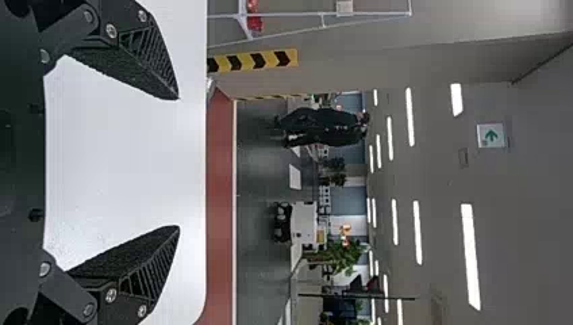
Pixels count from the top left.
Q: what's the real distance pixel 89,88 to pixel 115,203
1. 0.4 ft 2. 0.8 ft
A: 1. 0.4 ft
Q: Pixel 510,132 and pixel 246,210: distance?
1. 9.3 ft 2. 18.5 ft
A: 1. 9.3 ft
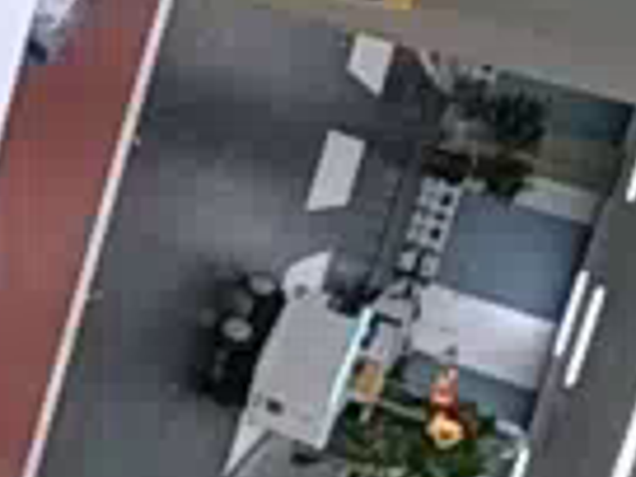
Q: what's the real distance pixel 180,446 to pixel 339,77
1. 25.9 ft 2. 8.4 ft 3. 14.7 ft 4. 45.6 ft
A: 2. 8.4 ft
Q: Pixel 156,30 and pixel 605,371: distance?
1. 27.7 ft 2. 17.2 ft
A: 1. 27.7 ft
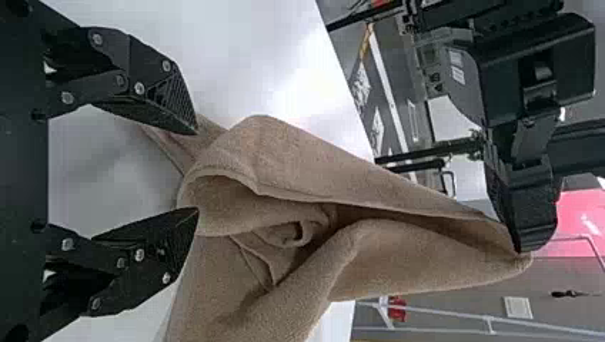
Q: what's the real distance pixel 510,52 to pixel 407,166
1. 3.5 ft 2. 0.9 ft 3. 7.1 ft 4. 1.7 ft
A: 3. 7.1 ft
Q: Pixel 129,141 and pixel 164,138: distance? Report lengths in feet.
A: 0.1 ft
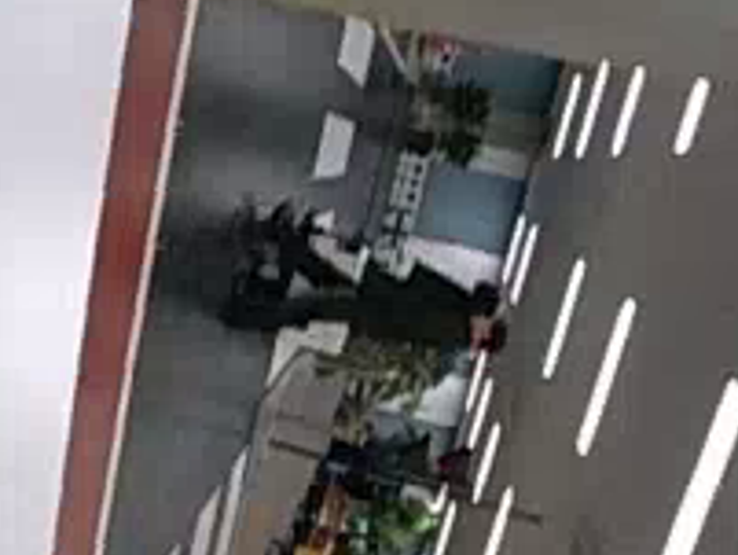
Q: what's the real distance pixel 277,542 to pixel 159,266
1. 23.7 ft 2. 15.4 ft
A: 1. 23.7 ft
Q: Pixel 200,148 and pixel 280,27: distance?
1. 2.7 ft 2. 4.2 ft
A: 2. 4.2 ft
